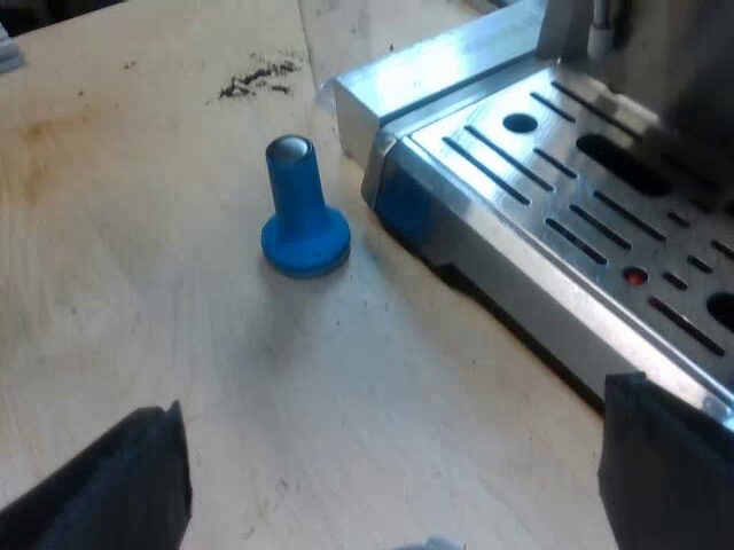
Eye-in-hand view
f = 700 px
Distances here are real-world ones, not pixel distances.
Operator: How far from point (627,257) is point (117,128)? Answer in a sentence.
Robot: The distance is about 364 millimetres.
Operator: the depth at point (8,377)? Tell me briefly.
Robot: Roughly 360 millimetres.
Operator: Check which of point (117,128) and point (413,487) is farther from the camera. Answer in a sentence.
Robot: I think point (117,128).
